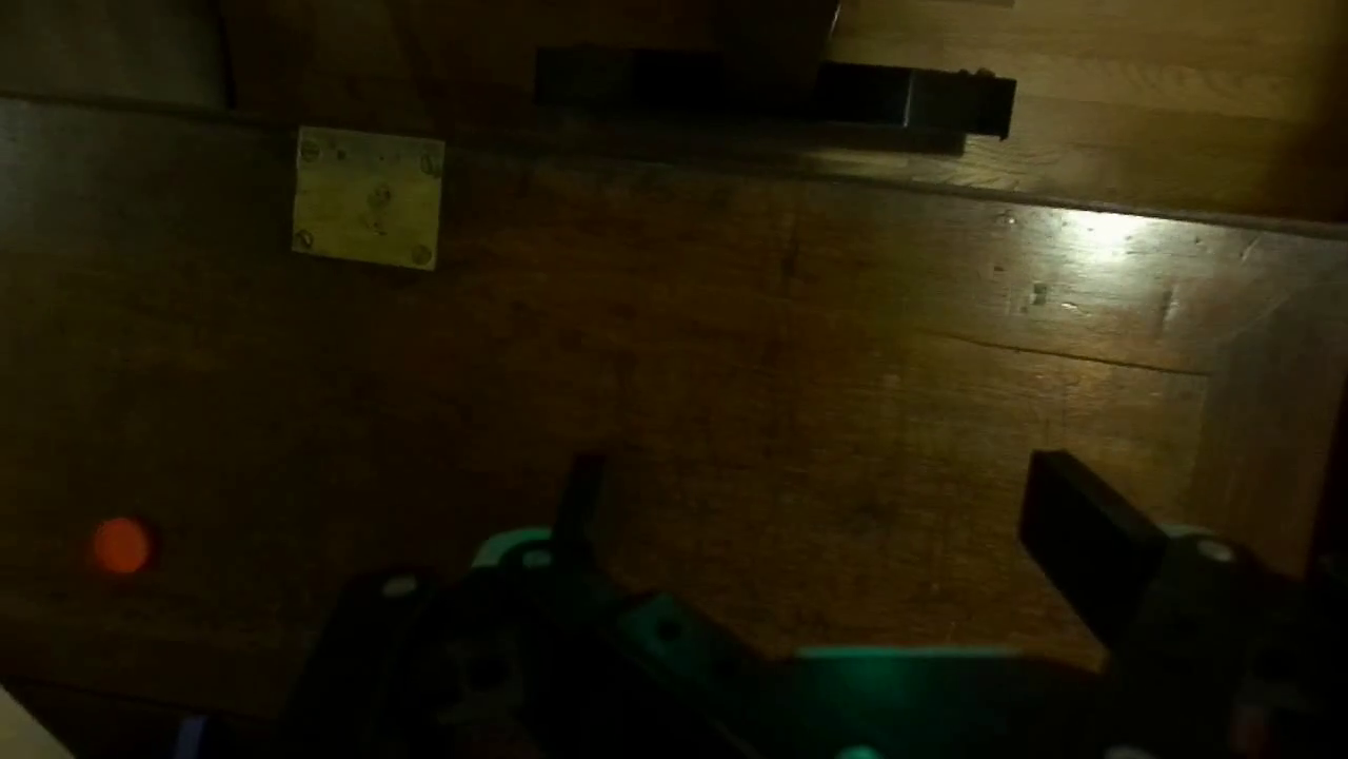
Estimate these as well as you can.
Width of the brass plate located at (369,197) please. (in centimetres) I'd estimate 7.9 cm.
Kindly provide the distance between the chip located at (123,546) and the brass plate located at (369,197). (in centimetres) It's about 24.4 cm.
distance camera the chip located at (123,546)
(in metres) Depth: 0.436 m.
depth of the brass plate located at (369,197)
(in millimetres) Depth: 404 mm.
